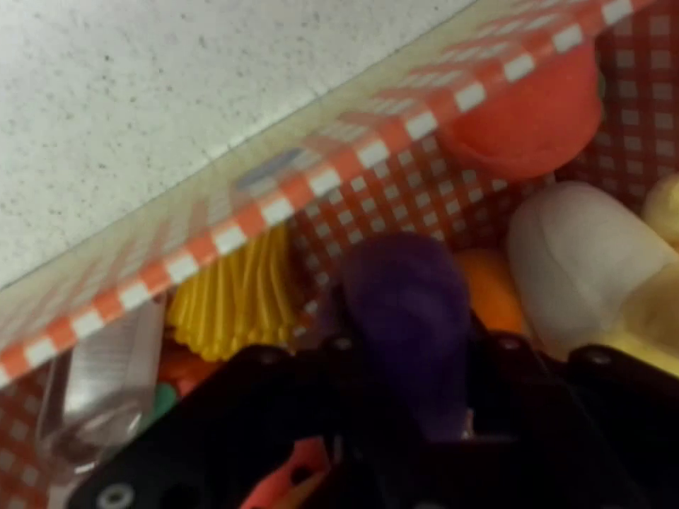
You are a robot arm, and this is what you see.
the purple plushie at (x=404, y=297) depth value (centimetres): 13.5
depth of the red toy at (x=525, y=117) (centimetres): 18.4
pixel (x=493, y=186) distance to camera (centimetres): 22.5
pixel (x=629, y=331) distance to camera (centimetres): 18.3
